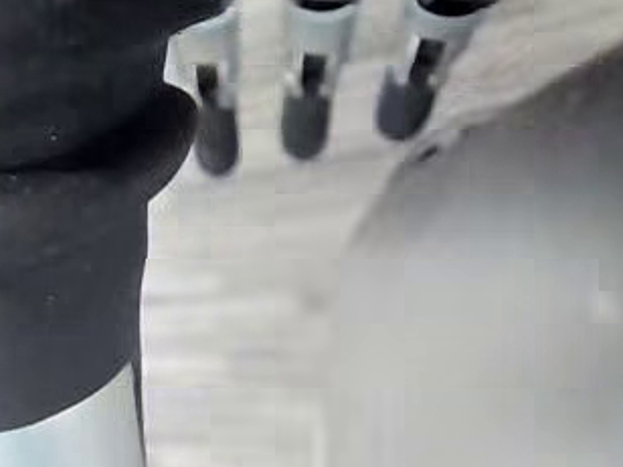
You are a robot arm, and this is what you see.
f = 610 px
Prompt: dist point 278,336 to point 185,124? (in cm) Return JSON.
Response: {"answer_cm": 50.0}

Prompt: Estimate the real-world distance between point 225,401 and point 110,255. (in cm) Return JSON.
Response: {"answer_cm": 54.2}

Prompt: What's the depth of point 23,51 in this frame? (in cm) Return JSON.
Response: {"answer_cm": 5.1}

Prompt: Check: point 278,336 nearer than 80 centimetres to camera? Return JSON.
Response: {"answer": true}

